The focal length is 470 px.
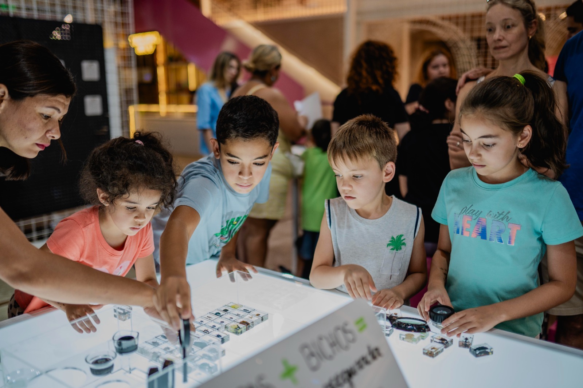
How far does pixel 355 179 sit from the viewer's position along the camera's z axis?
137cm

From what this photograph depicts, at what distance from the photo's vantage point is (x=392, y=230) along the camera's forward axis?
139cm

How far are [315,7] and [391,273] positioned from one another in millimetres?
6455

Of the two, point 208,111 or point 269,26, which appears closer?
point 208,111

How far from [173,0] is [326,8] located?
7.35ft

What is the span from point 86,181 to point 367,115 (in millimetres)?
874

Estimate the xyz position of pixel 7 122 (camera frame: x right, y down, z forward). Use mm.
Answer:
(-651, -163, 1074)

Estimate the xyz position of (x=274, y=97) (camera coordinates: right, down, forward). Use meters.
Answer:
(-0.10, -0.55, 2.66)

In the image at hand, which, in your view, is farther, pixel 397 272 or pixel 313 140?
pixel 313 140

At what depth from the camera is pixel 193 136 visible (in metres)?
7.27

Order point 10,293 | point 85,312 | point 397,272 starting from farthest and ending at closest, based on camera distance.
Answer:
point 10,293 → point 397,272 → point 85,312

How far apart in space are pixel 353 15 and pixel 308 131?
68.7 inches

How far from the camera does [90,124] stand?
11.4 ft

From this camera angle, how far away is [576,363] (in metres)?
0.89

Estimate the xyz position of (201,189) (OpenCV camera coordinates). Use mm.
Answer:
(-260, -13, 1355)

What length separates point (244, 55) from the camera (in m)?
6.88

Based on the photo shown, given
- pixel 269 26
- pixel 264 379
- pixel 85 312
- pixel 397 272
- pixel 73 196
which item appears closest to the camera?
pixel 264 379

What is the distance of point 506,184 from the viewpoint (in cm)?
125

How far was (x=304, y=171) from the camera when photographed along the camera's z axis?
9.18ft

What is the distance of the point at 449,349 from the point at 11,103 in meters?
1.09

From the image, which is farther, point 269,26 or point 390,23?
point 269,26

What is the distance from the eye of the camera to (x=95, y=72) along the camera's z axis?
349cm

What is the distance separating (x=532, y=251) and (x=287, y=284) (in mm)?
644
